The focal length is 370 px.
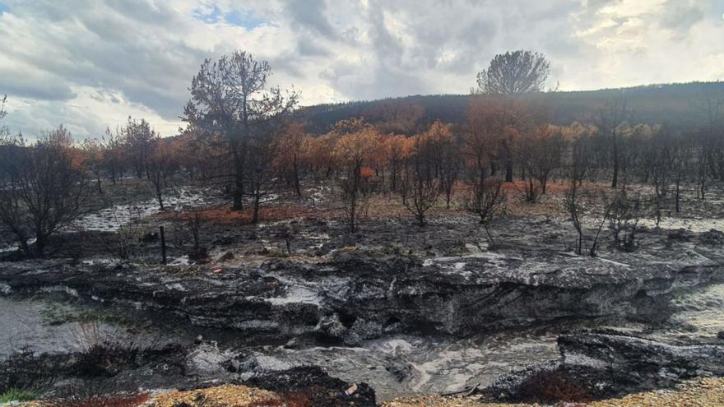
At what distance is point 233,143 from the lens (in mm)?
22750

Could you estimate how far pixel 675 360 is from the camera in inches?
250

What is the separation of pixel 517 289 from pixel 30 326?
11.2 metres

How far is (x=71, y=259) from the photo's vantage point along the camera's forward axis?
41.7ft

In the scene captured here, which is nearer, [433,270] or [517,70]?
[433,270]

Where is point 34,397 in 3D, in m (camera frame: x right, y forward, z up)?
(-5.28, 6.02, -3.12)

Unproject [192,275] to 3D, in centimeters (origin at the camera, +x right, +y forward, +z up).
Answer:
(-465, 1028, -199)

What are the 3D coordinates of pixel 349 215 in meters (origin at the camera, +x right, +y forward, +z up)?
(-0.64, 18.73, -0.62)

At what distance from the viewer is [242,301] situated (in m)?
8.95

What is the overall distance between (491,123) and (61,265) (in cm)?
2766

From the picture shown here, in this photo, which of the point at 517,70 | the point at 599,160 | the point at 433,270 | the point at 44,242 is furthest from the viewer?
the point at 599,160

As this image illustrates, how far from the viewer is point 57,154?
1599 centimetres

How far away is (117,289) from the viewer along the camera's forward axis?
381 inches

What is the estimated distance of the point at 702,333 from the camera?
763 cm

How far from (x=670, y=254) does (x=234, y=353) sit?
12.8 meters

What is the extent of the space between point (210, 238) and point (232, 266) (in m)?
5.49

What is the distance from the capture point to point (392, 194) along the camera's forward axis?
28.5m

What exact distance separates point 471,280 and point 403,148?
31.6m

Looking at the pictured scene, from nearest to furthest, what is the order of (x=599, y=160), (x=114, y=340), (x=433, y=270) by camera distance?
(x=114, y=340)
(x=433, y=270)
(x=599, y=160)

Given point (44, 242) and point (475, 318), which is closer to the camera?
point (475, 318)

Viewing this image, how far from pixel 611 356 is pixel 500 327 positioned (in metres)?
2.35

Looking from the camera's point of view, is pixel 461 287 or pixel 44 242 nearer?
pixel 461 287

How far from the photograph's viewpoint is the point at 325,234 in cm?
1583
